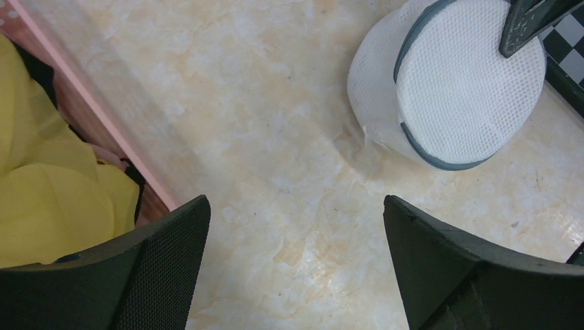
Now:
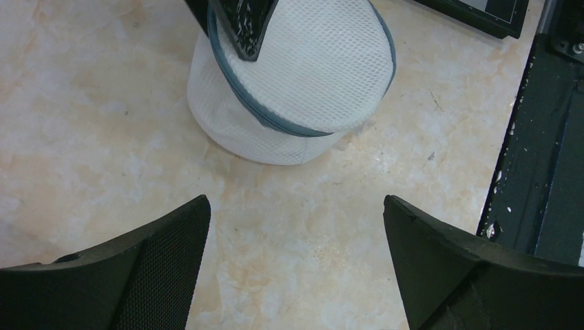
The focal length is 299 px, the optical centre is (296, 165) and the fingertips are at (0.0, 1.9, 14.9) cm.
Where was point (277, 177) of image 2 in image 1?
[384, 182]
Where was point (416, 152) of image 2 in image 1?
[503, 215]
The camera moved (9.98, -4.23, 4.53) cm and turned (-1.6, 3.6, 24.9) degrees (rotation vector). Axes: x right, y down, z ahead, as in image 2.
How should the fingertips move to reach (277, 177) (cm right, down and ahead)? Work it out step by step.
In image 1: (384, 182)
Lens distortion: small
With the camera's turn undone = (384, 182) rotated by (1.6, -3.6, -24.9) degrees = (362, 140)
Disparity in x = 362 - 277 = 85 px
Pixels from centre = 362 - 296 = 66 px
Depth = (focal length * move right - pixels from centre * move ahead) / disparity = (299 * 9.98 - 66 * 4.53) / 85 = (2984.02 - 298.98) / 85 = 2685.04 / 85 = 31.6 cm
Right of the camera = (x - centre x) * depth / focal length = (277 - 296) * 31.6 / 299 = -2.0 cm
Down from the camera = (y - centre y) * depth / focal length = (177 - 165) * 31.6 / 299 = 1.3 cm
From the fingertips = (right, down, depth) - fingertips = (-2.0, 1.3, 31.6) - (0.0, 1.9, 14.9) = (-2.0, -0.6, 16.7) cm
Between the fingers? no
